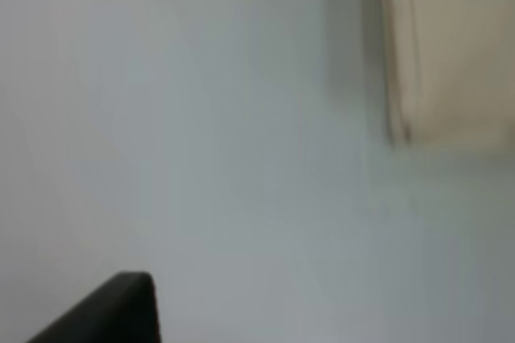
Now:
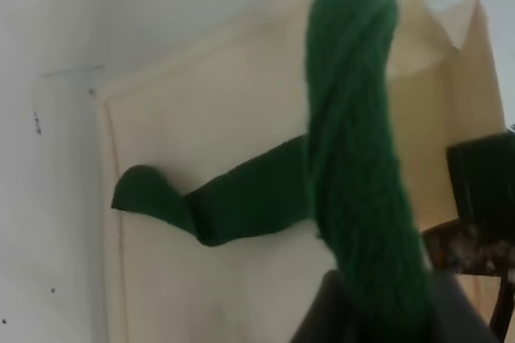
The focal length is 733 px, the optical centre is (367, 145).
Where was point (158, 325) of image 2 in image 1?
out of view
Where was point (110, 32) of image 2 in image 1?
out of view
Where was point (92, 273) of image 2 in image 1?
out of view
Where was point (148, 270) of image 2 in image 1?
out of view
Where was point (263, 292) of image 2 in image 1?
out of view
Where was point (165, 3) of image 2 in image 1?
out of view
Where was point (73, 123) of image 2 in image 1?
out of view
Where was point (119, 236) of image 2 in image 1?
out of view
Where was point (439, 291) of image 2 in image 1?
on the gripper
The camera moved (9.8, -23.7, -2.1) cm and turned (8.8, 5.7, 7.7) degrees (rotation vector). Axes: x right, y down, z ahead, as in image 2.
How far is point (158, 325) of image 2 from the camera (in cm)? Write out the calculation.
Match in image 1: out of view, so can't triangulate
Depth ~ 45.2 cm
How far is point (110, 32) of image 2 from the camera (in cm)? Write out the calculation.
Match in image 1: out of view, so can't triangulate
Depth ~ 48.9 cm
